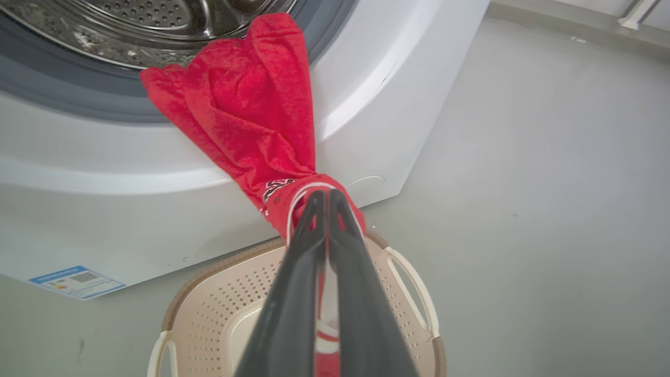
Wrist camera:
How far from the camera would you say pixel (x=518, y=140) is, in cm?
72.5 centimetres
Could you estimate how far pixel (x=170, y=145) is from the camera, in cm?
27.3 centimetres
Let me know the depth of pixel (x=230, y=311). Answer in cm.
40.9 centimetres
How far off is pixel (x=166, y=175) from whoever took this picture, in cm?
29.5 centimetres
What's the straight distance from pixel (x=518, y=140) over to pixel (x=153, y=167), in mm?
854 millimetres
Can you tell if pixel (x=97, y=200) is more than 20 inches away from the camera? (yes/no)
No
